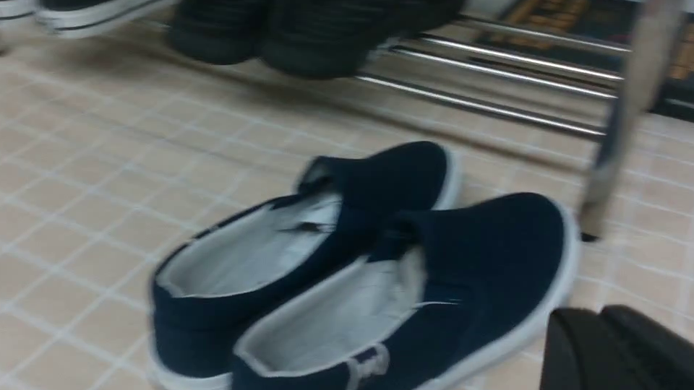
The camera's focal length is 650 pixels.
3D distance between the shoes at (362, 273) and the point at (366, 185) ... 59 millimetres
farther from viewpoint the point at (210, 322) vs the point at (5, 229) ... the point at (5, 229)
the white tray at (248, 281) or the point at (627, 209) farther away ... not in this picture
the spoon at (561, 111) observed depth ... not found
